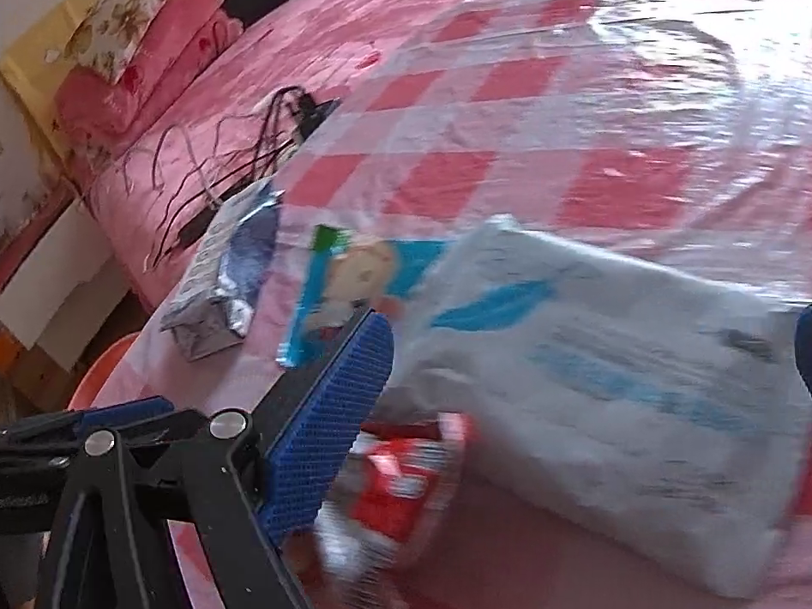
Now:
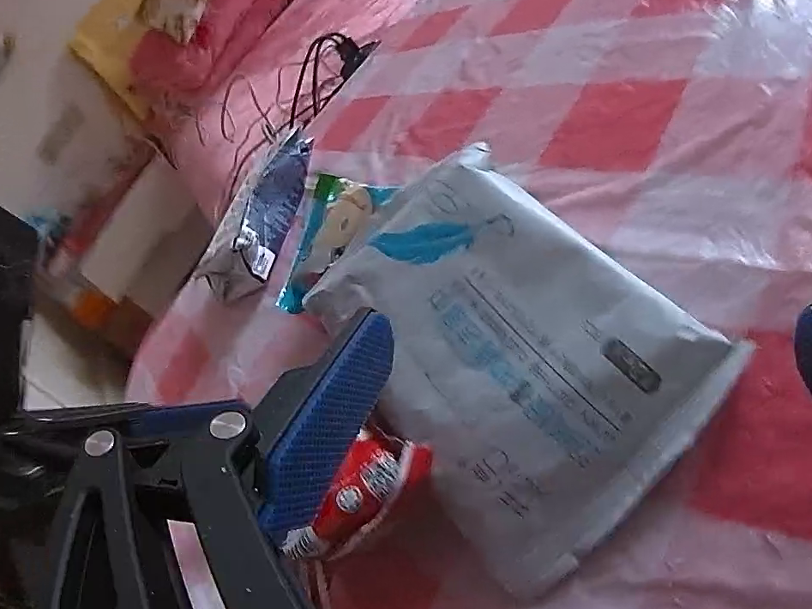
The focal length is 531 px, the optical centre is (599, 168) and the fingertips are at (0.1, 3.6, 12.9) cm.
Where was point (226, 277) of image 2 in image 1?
[197, 330]
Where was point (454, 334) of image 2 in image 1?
[577, 378]
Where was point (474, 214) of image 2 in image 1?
[546, 270]
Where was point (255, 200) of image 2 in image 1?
[232, 249]
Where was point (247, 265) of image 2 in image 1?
[224, 318]
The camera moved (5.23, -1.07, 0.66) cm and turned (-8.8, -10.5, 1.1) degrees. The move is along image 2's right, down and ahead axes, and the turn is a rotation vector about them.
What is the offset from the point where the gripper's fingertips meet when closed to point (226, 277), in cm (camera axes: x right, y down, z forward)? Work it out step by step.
Match in image 1: (197, 330)
Lens distortion: significant, but it mostly cancels in the depth
Without the rotation = (197, 330) rotated by (8.8, 10.5, -1.1) degrees = (344, 238)
Shift in x = 344 - 226 = 118 px
Pixels from centre = 344 - 599 = -255 px
Depth = (focal length * move right - pixels from centre * move ahead) / shift = (531 * 5.23 - (-255) * 0.66) / 118 = (2777.13 - (-168.3)) / 118 = 2945.43 / 118 = 25.0 cm
Right of the camera: about -21.9 cm
Down from the camera: about 6.4 cm
From the fingertips = (right, down, depth) - fingertips = (-21.9, 6.4, 25.0) - (0.1, 3.6, 12.9) = (-22.0, 2.8, 12.1) cm
Between the fingers? no
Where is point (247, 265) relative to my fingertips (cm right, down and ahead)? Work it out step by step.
Match in image 1: (224, 318)
Lens distortion: significant, but it mostly cancels in the depth
Without the rotation = (224, 318) rotated by (8.8, 10.5, -1.1) degrees = (364, 228)
Shift in x = 364 - 247 = 117 px
Pixels from centre = 364 - 599 = -235 px
Depth = (focal length * move right - pixels from centre * move ahead) / shift = (531 * 5.23 - (-235) * 0.66) / 117 = (2777.13 - (-155.1)) / 117 = 2932.23 / 117 = 25.1 cm
Right of the camera: about -20.2 cm
Down from the camera: about 5.6 cm
From the fingertips = (right, down, depth) - fingertips = (-20.2, 5.6, 25.1) - (0.1, 3.6, 12.9) = (-20.3, 2.0, 12.2) cm
Between the fingers? no
